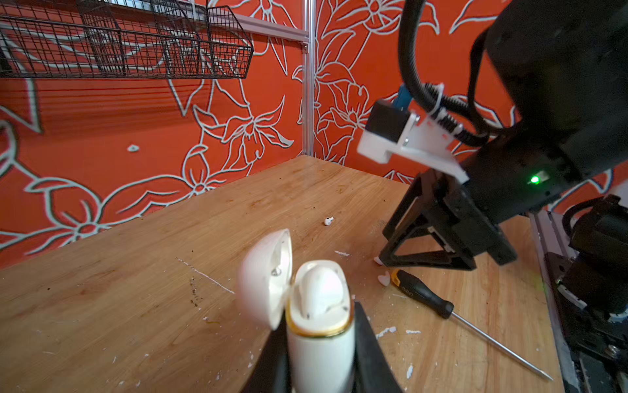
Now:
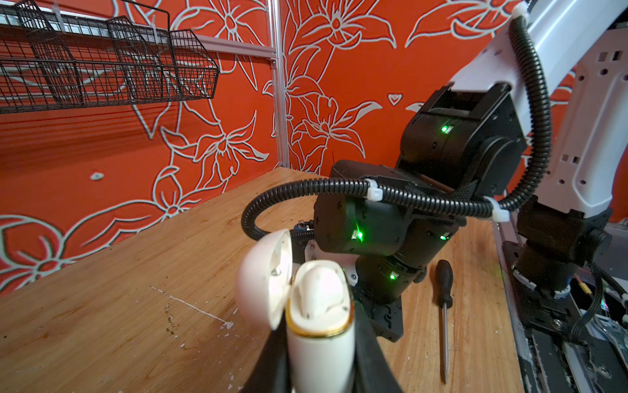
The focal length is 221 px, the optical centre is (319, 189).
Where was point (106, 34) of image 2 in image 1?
[148, 8]
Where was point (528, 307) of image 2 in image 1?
[575, 327]
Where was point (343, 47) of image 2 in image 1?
[380, 32]
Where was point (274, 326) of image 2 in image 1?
on the gripper
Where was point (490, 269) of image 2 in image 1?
[529, 281]
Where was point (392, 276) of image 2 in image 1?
moved
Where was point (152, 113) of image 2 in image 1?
[186, 90]
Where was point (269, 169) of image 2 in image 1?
[293, 156]
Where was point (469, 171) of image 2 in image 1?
moved
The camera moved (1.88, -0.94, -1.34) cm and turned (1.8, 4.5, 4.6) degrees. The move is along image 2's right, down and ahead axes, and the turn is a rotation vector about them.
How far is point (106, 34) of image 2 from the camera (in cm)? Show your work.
In image 1: (148, 8)
Lens distortion: small, but non-square pixels can throw off triangulation
Depth by eye ≈ 41.0 cm
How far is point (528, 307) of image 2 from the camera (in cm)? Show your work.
In image 1: (575, 327)
Lens distortion: small, but non-square pixels can throw off triangulation
Depth by eye ≈ 32.2 cm
